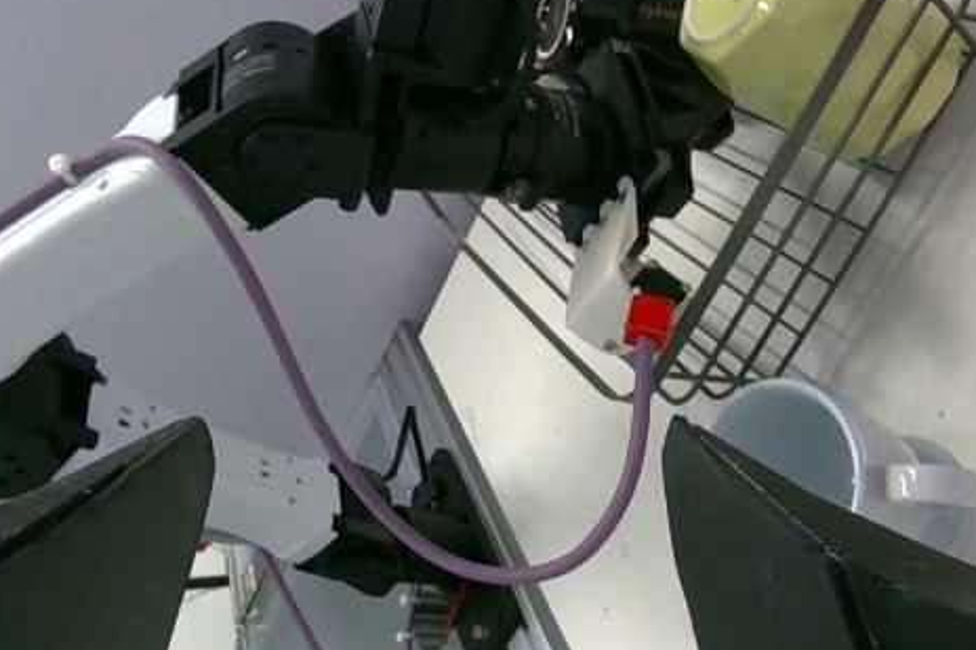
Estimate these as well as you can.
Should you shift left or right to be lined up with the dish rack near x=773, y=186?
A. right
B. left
A
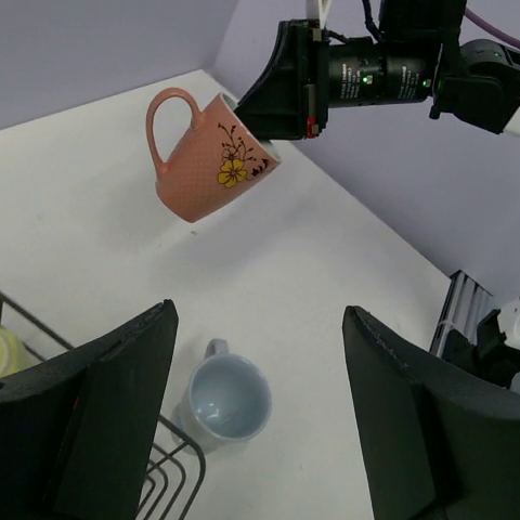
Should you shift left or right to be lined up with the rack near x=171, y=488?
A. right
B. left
B
